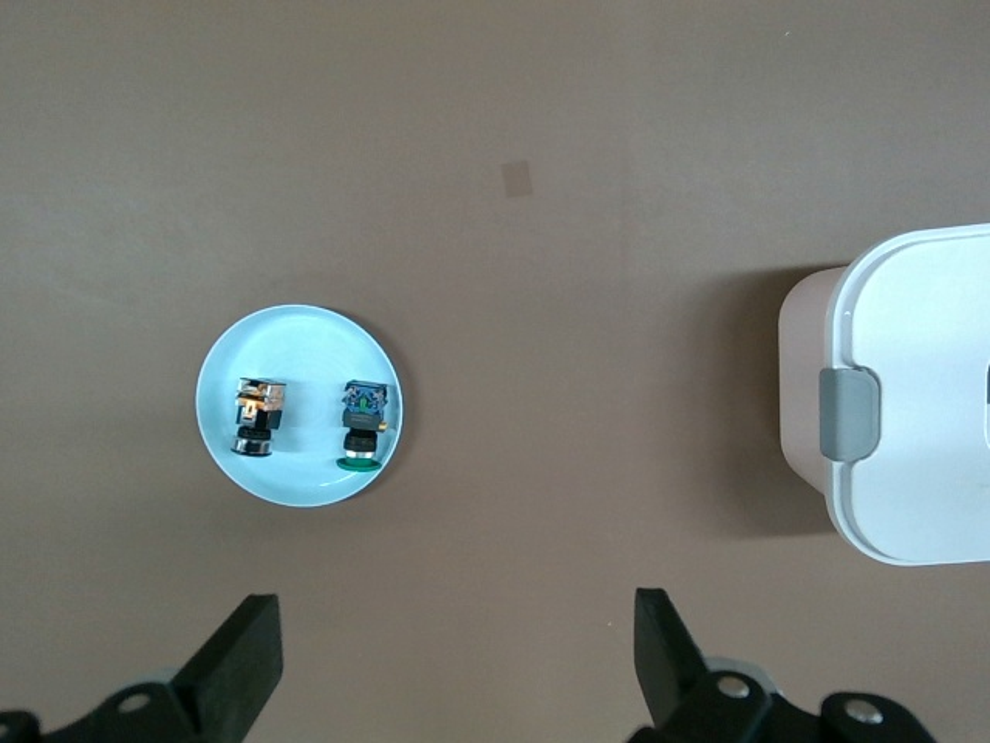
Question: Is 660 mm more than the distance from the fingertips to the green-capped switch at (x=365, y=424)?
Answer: yes

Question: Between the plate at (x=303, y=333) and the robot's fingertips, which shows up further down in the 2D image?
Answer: the robot's fingertips

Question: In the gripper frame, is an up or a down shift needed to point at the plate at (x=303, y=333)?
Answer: up

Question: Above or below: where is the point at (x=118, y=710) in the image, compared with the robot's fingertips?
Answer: below

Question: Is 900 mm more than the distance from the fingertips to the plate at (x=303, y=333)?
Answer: yes

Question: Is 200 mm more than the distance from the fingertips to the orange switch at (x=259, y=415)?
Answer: no

